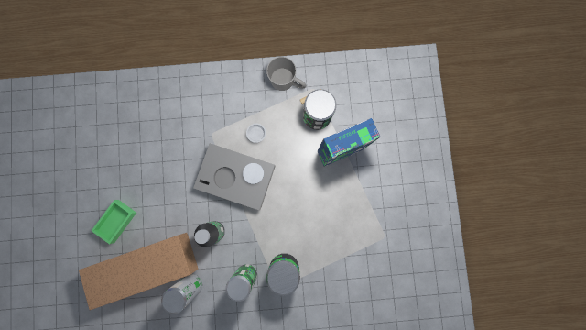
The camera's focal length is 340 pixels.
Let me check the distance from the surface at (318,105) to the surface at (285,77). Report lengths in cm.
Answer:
16.9 centimeters
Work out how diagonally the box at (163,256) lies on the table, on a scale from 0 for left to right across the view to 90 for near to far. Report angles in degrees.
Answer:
19 degrees
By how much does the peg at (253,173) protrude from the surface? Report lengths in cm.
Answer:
0.8 centimeters
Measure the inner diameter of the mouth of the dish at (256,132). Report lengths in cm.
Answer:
4.4 centimeters
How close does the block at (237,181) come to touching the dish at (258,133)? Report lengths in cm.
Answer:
3.8 centimeters
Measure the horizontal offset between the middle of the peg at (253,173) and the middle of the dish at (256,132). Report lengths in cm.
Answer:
10.5 centimeters
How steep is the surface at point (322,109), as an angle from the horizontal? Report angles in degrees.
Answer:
0 degrees
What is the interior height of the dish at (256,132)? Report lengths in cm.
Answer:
1.1 centimeters
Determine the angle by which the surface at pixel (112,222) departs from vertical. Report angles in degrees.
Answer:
89 degrees
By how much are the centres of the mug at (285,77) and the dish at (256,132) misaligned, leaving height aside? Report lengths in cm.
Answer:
16.0 centimeters
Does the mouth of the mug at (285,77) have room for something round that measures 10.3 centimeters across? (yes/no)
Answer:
No
